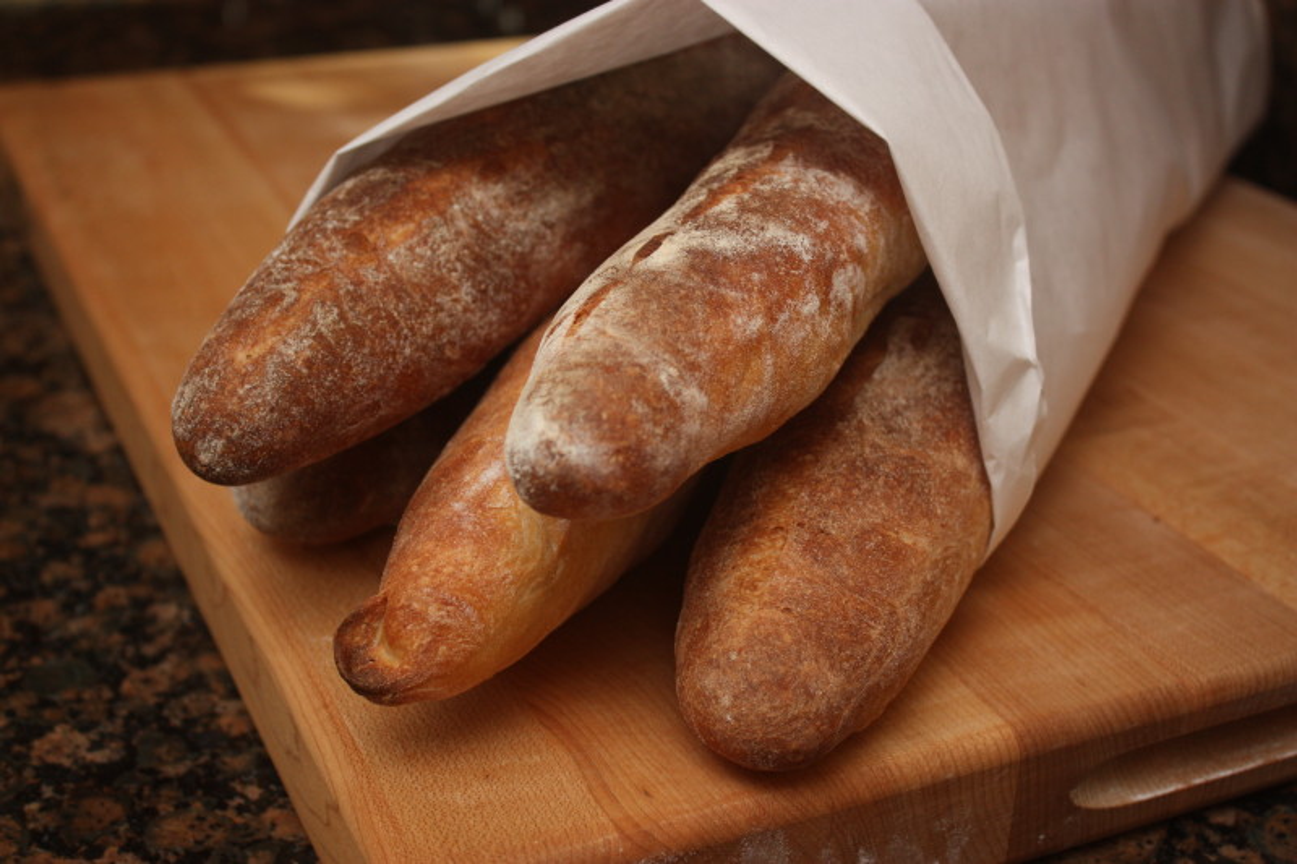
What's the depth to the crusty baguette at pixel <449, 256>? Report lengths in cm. 64 cm
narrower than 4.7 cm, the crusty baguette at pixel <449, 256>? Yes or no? no
